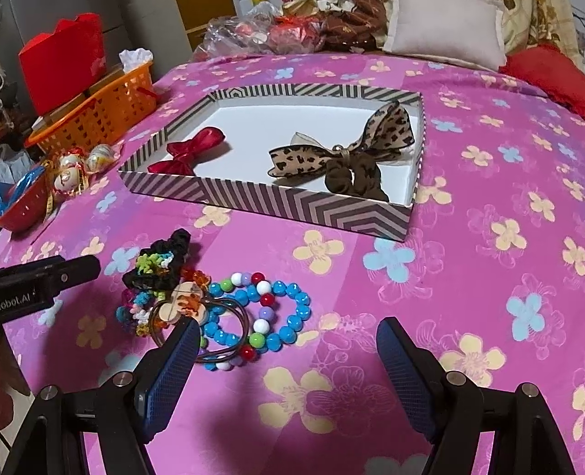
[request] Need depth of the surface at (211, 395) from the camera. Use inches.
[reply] Maybe 6 inches.
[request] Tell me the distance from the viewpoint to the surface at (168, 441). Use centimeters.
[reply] Roughly 13 centimeters.
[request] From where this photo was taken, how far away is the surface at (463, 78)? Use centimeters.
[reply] Maybe 39 centimeters.
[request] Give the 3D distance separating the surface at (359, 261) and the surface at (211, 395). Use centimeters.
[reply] approx 13 centimeters
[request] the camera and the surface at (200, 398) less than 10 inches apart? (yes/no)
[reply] Yes.
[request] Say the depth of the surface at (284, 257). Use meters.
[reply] The depth is 0.21 meters.
